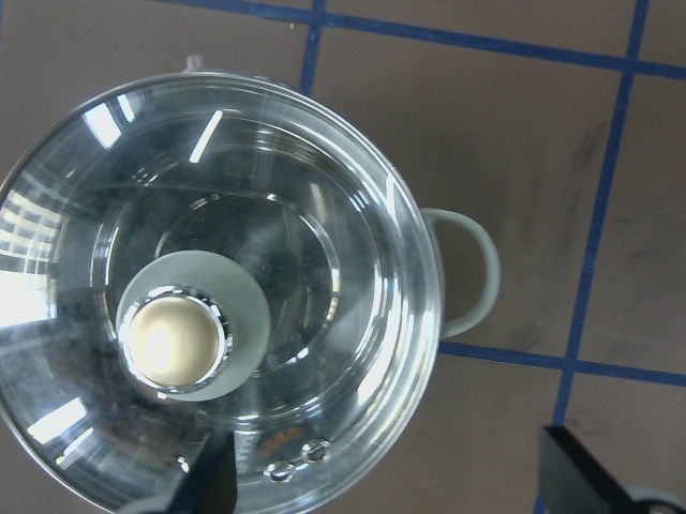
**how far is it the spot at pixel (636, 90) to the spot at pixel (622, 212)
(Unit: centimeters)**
Close to 9.3 cm.

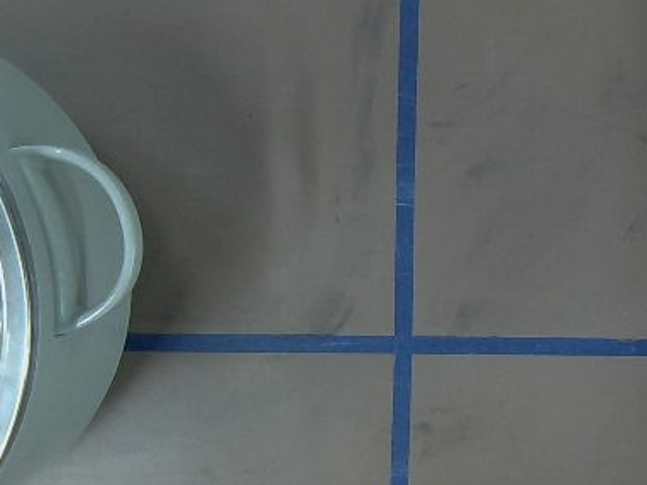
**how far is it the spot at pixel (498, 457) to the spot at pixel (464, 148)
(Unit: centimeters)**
Close to 17.2 cm.

